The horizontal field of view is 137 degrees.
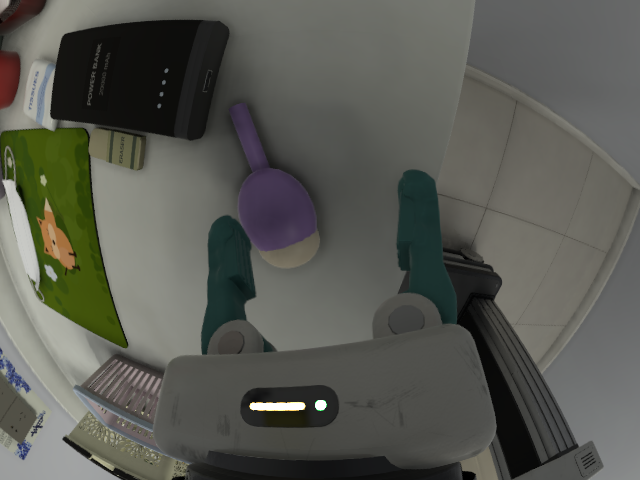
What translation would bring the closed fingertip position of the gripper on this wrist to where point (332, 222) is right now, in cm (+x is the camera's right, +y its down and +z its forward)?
(0.9, 0.2, 5.1)

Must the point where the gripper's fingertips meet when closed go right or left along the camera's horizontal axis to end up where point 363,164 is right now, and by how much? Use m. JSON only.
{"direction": "right", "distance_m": 0.027}

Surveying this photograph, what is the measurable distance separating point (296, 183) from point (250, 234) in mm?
40

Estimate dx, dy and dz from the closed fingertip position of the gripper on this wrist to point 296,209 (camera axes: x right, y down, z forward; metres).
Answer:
(-0.012, -0.003, 0.021)

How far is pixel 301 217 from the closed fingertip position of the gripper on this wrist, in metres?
0.026

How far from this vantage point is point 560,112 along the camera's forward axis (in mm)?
641

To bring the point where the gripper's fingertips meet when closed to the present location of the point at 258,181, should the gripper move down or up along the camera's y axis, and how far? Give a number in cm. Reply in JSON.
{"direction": "up", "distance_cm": 1.8}

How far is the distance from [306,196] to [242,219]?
39 millimetres

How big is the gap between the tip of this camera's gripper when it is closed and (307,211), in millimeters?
26

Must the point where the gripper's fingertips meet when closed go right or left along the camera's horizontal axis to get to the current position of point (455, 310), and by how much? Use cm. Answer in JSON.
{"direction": "right", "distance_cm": 3.7}

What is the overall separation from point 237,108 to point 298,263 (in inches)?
3.86

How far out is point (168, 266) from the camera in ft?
0.642

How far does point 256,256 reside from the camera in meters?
0.187

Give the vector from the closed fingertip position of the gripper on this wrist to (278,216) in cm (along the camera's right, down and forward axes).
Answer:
(-2.2, 0.1, 2.0)

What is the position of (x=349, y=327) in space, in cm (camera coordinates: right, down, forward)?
(2.4, 7.3, 21.3)

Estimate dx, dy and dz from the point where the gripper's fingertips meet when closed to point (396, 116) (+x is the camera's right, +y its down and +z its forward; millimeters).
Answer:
(46, -59, 19)

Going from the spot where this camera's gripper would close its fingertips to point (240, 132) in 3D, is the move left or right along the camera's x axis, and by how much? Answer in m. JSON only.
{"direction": "left", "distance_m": 0.044}

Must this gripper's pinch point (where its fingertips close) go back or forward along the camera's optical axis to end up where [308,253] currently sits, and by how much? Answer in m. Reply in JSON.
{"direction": "forward", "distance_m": 0.035}

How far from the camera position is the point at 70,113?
0.384 ft

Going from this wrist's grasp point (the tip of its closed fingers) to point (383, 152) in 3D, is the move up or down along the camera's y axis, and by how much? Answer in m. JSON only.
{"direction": "up", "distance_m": 0.039}
